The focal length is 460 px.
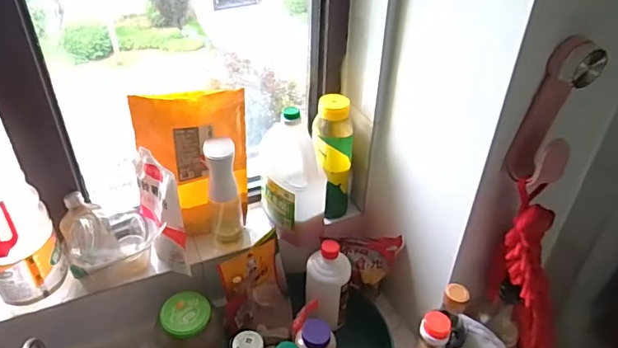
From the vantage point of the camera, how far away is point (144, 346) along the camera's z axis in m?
0.846

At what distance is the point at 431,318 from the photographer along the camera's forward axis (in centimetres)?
61.5

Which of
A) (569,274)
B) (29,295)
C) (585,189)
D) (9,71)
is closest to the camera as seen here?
(9,71)

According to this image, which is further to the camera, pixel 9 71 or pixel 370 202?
pixel 370 202

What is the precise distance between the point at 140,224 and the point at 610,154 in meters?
0.739

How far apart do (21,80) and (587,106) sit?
32.22 inches

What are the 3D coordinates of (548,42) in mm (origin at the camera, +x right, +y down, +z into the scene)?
(263, -148, 540)

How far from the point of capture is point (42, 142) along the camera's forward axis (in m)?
0.668

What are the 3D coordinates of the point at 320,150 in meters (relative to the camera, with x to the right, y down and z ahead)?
(0.016, -0.044, 0.836)

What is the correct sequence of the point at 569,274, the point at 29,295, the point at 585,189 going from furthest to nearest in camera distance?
the point at 569,274
the point at 585,189
the point at 29,295

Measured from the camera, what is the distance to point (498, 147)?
60.6cm

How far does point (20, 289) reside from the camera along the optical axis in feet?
2.218

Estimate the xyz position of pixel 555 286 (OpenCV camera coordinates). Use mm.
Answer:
(415, 189, 857)

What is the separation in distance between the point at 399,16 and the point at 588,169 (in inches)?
14.41

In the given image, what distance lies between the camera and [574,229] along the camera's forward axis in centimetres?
79.7

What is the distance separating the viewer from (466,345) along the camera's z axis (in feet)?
2.551

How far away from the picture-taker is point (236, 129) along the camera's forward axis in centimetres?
79.3

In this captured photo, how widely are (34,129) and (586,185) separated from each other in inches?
33.31

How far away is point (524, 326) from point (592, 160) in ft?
0.867

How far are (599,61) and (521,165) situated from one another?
0.152 metres

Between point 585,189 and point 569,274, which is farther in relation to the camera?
point 569,274

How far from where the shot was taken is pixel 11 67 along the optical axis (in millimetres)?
595

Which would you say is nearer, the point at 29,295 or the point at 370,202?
the point at 29,295
